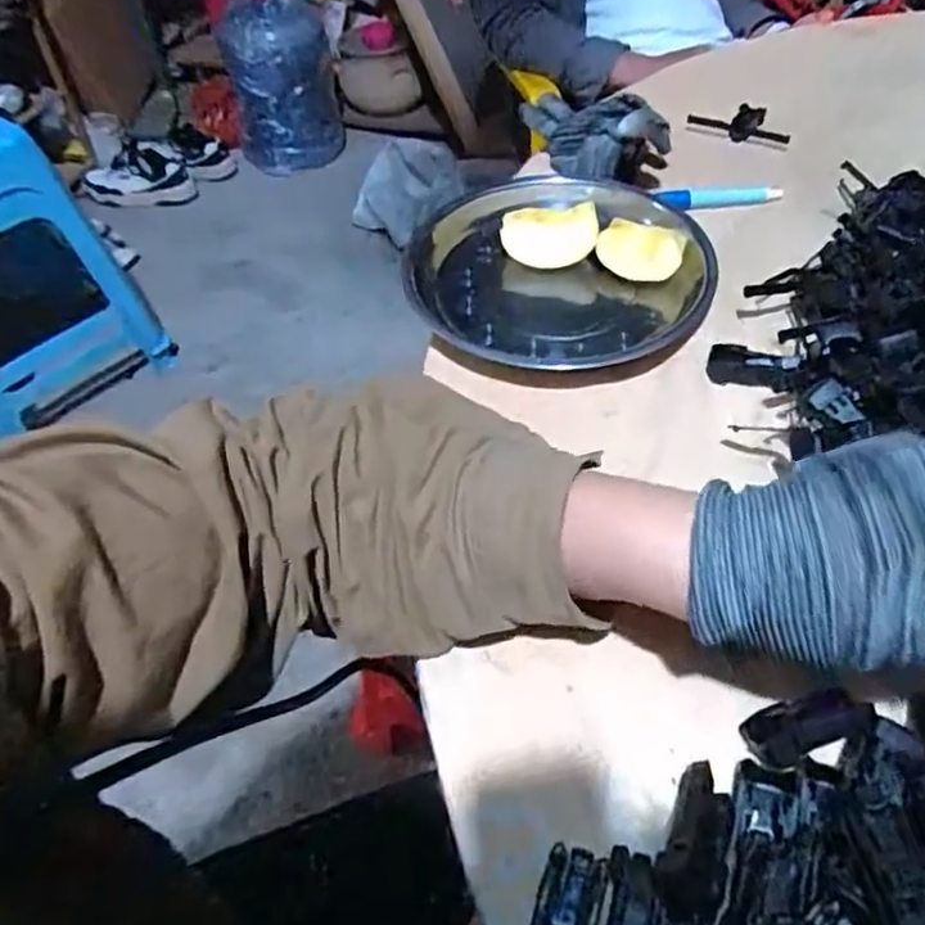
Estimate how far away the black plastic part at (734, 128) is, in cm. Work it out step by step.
Edges: (686, 125), (788, 134)
Real size ≈ 8.4 cm
Size in the image = √((788 - 686)² + (134 - 125)²) = 102 px
Focal length ≈ 760 px
Distance = focal length × real size / size in the image = 760 × 8.4 / 102 = 62.6 cm
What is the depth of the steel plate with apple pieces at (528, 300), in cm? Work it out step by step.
Edges: (402, 275), (718, 275)
Real size ≈ 19.5 cm
Size in the image = 718 - 402 = 316 px
Distance = focal length × real size / size in the image = 760 × 19.5 / 316 = 46.9 cm
